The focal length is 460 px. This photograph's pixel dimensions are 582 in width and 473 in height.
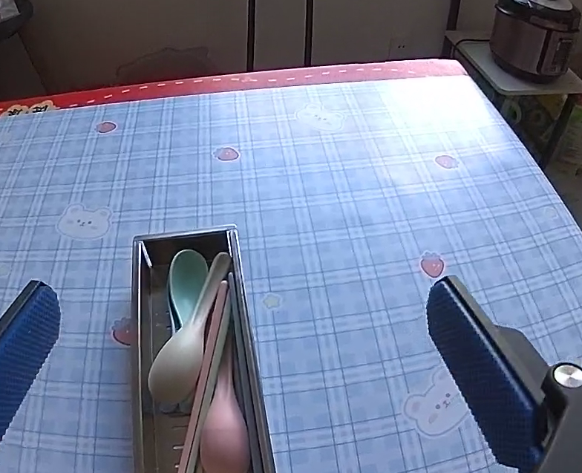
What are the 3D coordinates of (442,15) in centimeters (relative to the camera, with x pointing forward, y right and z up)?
(136.9, 54.0, 72.3)

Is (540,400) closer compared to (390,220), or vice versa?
(540,400)

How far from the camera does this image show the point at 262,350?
15.27 inches

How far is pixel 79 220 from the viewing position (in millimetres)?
470

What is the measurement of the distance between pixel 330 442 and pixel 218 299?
6.00 inches

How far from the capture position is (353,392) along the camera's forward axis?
36.3 cm

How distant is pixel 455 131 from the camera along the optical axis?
1.881ft

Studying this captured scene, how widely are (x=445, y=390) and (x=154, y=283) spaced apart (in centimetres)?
28.0

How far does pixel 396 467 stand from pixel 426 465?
0.025 metres

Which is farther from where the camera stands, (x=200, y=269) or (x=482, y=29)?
(x=482, y=29)

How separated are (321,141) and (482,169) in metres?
0.206

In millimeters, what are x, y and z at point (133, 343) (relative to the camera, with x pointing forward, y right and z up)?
(344, -122, -89)

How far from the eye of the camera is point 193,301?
1.291ft

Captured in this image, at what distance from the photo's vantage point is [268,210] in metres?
0.488

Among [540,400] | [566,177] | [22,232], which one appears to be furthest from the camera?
[566,177]

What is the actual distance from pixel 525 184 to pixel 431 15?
1.100 m

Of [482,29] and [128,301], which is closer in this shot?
[128,301]

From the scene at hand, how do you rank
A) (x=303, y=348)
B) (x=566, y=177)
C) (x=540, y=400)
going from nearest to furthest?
(x=540, y=400)
(x=303, y=348)
(x=566, y=177)

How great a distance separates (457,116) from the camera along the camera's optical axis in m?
0.596

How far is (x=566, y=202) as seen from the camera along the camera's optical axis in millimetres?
1496

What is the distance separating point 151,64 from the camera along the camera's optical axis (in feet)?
4.169

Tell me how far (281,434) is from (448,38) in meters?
1.456

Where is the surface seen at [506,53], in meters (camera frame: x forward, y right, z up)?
(1.194, 0.670, 0.516)
